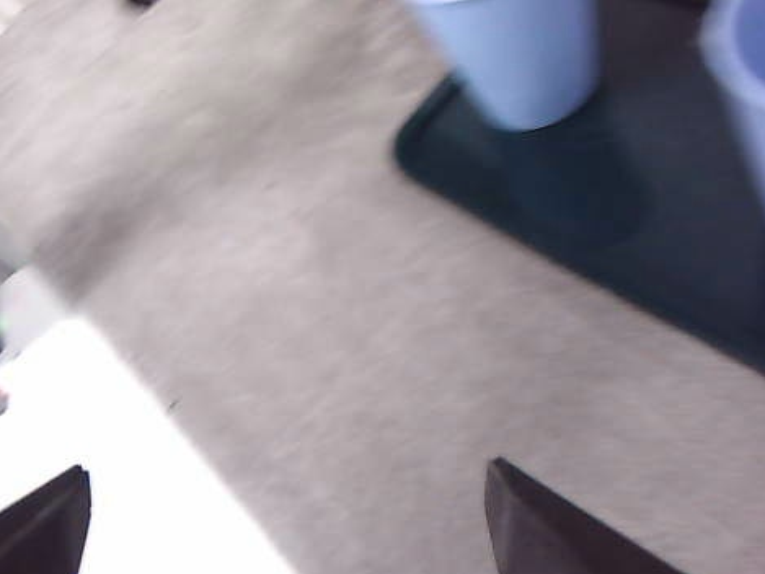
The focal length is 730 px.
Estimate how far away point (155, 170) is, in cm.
54.0
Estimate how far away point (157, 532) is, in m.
0.39
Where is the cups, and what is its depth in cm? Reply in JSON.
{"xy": [503, 10], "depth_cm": 31.0}
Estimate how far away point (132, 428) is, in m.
0.44
